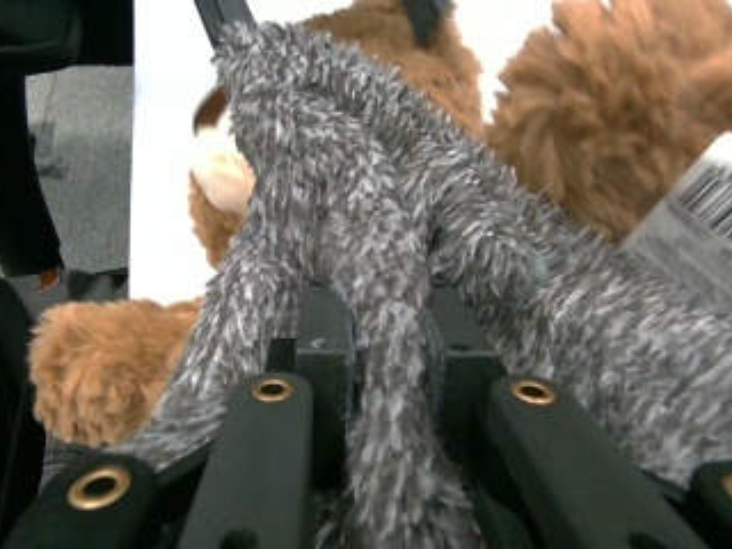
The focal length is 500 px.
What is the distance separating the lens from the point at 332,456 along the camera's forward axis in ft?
0.250

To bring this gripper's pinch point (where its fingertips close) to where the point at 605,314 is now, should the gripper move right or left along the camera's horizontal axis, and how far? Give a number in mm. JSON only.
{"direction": "right", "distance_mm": 46}

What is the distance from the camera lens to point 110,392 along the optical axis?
0.165m

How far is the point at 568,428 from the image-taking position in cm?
6.4

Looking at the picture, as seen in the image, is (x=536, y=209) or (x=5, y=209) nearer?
(x=536, y=209)

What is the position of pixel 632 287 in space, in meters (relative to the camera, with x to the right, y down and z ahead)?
(0.053, 0.002, 0.103)

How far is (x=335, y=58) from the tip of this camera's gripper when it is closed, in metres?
0.082

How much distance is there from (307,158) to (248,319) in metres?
0.041

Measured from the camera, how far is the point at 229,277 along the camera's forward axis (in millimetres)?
104

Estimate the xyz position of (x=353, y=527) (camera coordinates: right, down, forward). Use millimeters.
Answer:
(-2, 36, 71)

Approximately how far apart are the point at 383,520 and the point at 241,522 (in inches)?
1.13

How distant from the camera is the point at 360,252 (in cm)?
9.5

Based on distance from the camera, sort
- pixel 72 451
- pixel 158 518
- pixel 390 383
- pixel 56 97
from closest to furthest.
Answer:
pixel 158 518 < pixel 390 383 < pixel 72 451 < pixel 56 97

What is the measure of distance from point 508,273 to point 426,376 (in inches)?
1.21

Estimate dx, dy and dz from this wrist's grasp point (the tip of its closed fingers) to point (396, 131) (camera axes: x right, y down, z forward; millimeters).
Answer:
(9, -45, 23)

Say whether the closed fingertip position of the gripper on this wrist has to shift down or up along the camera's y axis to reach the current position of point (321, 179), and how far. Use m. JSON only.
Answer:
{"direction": "up", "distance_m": 0.028}

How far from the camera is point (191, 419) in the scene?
82 mm

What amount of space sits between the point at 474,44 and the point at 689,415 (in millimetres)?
342

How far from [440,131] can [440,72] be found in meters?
0.052

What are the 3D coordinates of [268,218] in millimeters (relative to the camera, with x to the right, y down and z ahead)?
(-22, -13, 110)

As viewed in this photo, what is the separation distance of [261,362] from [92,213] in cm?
122.1

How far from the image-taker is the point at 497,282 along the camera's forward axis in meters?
0.102

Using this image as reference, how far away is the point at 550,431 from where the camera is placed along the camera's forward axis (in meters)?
0.063

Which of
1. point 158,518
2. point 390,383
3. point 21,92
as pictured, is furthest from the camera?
point 21,92

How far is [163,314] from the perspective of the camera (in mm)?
182

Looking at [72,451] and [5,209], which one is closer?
[72,451]

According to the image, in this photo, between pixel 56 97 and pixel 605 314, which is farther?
pixel 56 97
